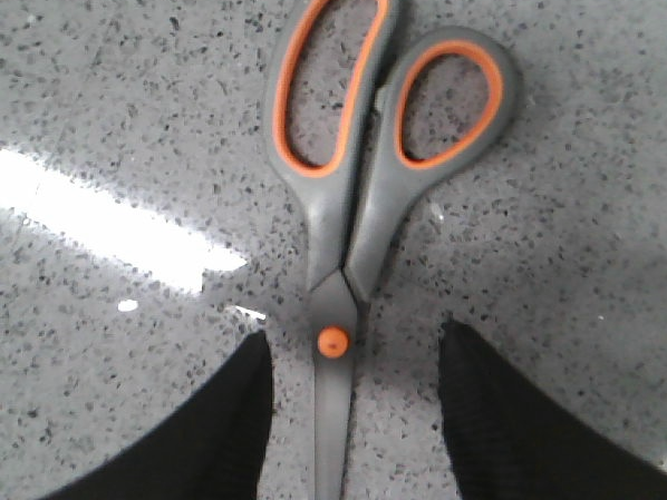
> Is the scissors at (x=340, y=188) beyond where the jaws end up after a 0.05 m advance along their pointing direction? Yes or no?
Yes
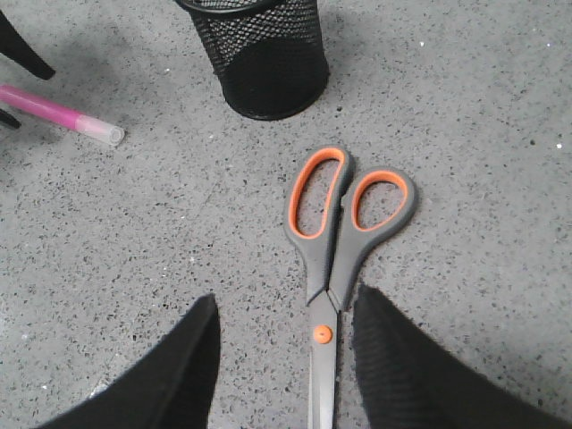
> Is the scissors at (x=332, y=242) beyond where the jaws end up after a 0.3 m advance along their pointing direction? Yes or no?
No
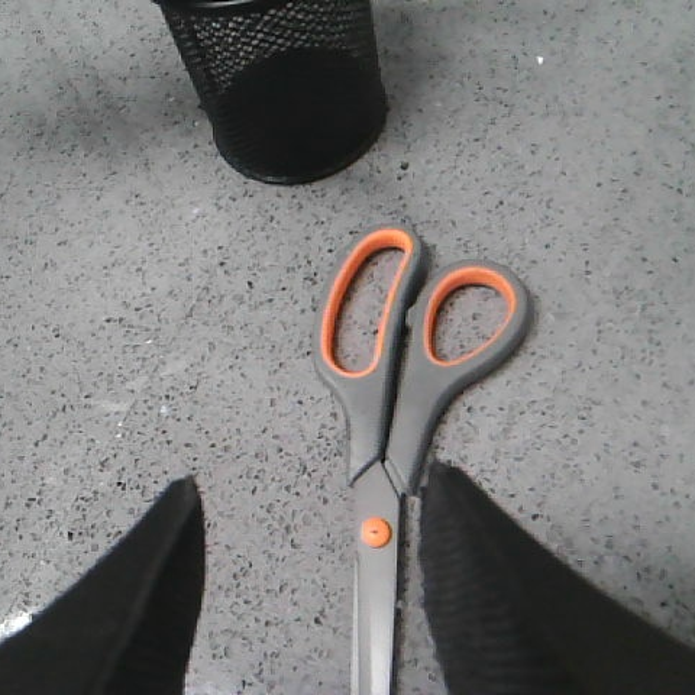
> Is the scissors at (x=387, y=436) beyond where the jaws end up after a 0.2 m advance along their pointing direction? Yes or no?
No
